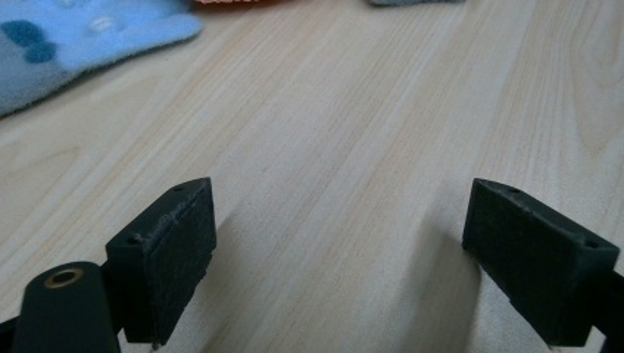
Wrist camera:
How far is the point at (261, 144) from me, looking through this camera?
12.1 centimeters.
what is distance of the point at (352, 196) to the camera
11.1 centimeters.
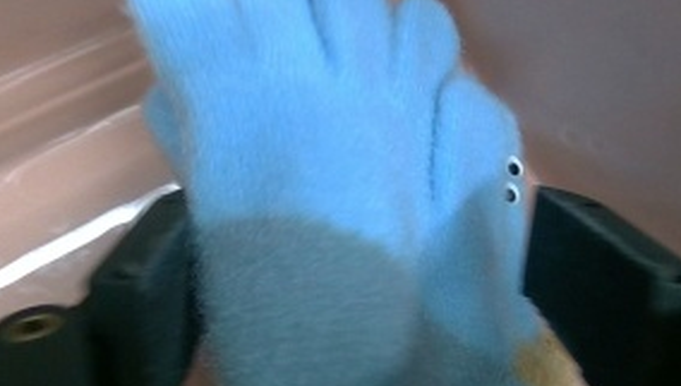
How far is the point at (3, 226) from me, looking through this camera?
12.3 centimeters.
what is distance of the point at (32, 293) to the camera
12.1 centimeters.
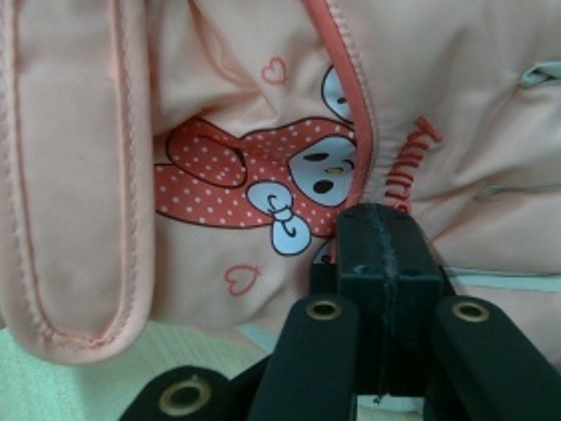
How far is the point at (32, 408) from me, looking through this camera?
13.4 centimeters.
what is distance of the point at (292, 378) to the camera
5.2 centimeters.
